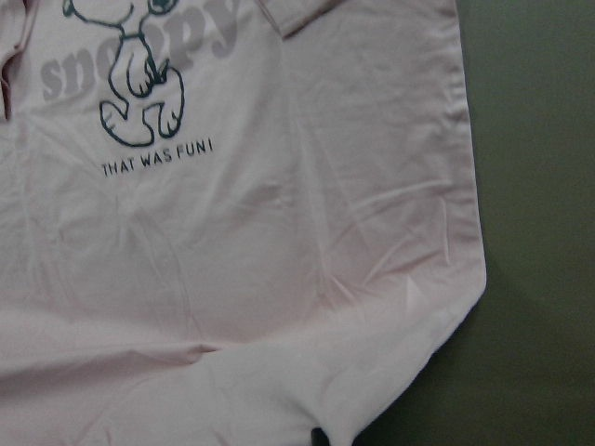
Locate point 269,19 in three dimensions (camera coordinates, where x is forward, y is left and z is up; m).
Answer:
(0.313, 0.022, 0.148)

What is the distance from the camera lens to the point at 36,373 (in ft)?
1.323

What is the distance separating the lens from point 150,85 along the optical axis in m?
0.349

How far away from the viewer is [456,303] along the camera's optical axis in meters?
0.289

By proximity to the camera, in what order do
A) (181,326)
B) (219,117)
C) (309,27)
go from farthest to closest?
(181,326) → (219,117) → (309,27)

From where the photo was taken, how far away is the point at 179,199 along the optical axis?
351mm

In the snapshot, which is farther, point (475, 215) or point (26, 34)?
point (26, 34)

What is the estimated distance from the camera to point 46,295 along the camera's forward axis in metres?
0.418

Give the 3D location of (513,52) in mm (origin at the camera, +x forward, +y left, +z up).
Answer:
(264, -132, 104)

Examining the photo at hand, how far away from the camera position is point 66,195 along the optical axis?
15.43 inches

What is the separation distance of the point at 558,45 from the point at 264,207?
217 millimetres

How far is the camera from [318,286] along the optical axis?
326 mm

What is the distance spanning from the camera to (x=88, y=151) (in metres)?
0.378

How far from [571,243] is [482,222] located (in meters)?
0.052

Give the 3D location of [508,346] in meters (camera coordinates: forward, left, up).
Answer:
(0.283, -0.138, -0.082)

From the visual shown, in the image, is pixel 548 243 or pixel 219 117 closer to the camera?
pixel 548 243

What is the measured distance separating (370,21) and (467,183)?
127 millimetres

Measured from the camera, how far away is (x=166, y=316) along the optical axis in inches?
14.81

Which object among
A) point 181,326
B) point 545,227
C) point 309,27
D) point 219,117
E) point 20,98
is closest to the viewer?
point 545,227

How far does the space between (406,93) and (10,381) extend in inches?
17.24

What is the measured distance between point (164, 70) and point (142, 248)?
0.490ft

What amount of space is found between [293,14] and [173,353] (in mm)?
289

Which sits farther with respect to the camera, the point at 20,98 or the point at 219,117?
the point at 20,98
